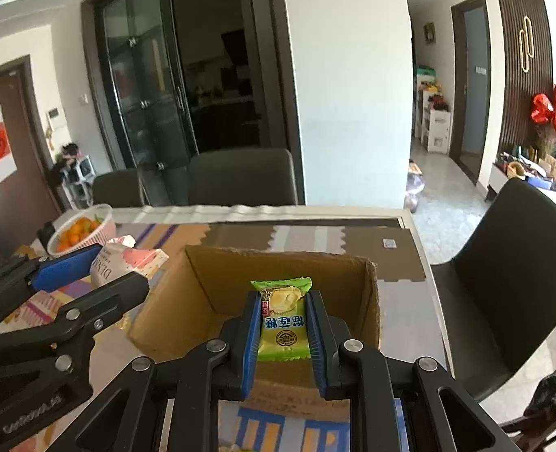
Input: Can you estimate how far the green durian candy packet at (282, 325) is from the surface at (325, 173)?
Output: About 52.8in.
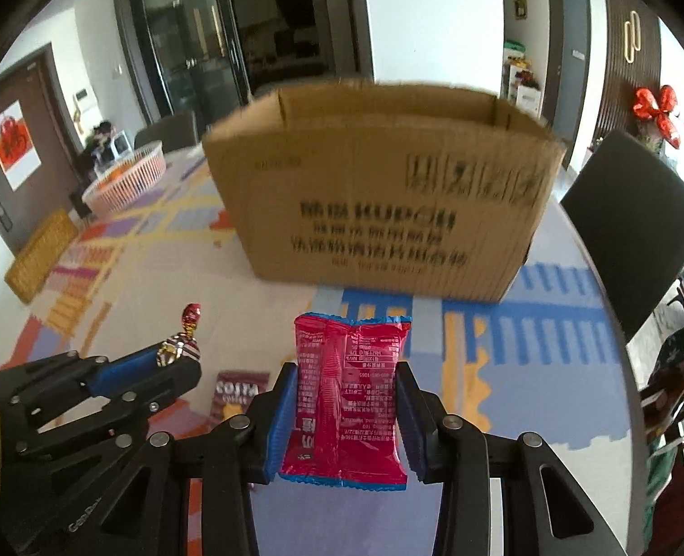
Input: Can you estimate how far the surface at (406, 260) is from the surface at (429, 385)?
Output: About 3.7in.
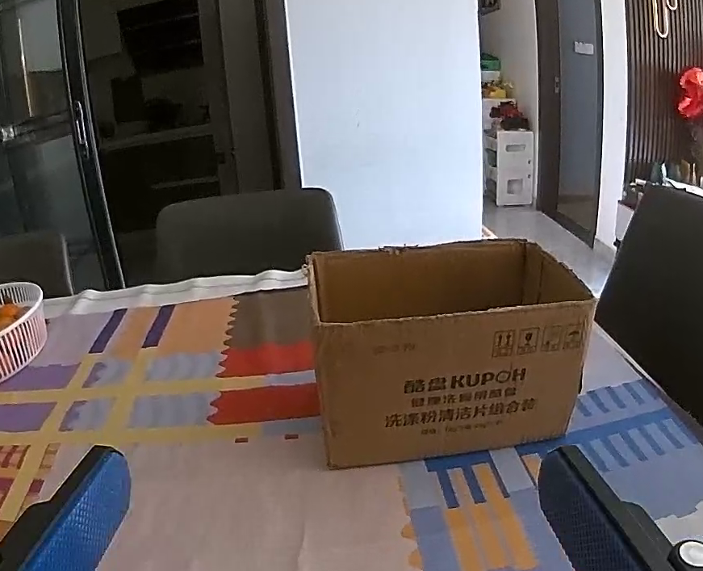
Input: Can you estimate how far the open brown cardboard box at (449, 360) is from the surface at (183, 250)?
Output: About 28.0in.
